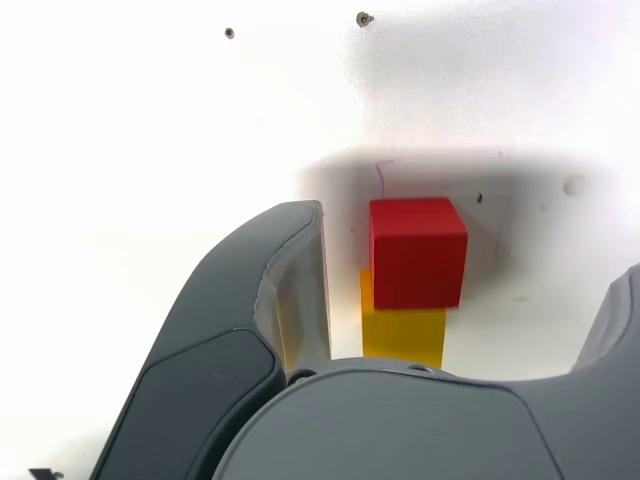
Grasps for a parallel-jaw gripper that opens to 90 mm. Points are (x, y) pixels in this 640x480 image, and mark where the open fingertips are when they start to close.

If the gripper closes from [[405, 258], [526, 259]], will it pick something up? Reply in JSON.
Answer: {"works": false, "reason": "finger_hits_object"}

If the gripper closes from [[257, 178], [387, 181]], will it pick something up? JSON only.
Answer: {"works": false, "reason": "slips"}

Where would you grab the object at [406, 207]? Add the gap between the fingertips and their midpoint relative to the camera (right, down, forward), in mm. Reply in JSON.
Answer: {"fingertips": [[347, 244], [469, 241]], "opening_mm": 62, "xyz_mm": [46, 1, 199]}

